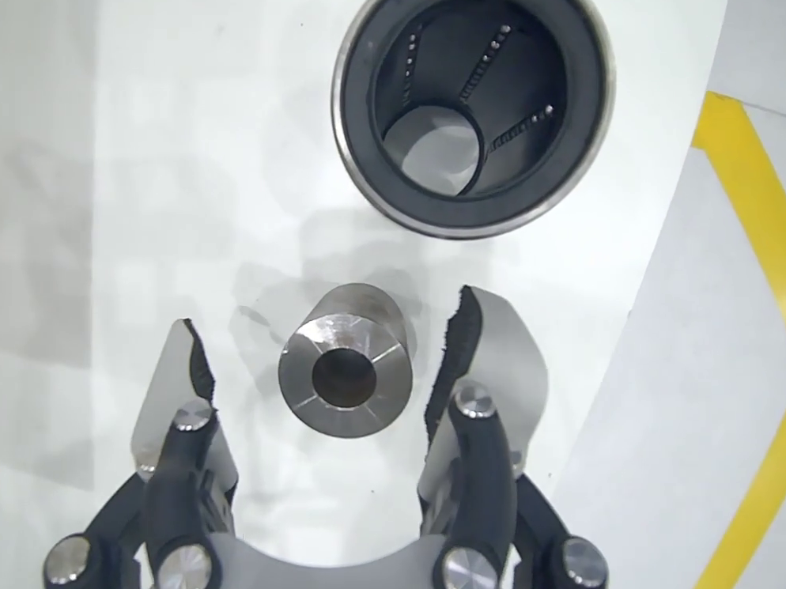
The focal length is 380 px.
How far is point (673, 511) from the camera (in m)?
0.745
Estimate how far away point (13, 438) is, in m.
0.192
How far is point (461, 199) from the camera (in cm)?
7.0
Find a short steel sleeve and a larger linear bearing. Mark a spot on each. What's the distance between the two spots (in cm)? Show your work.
Short steel sleeve: at (343, 382), depth ≈ 10.6 cm
Larger linear bearing: at (477, 96), depth ≈ 10.1 cm
Gap in the image plane ≈ 8.8 cm
Depth gap = 10.6 - 10.1 = 0.5 cm
Total distance = √(gap in the image plane² + depth gap²) = √(8.8² + 0.5²) = 8.8 cm
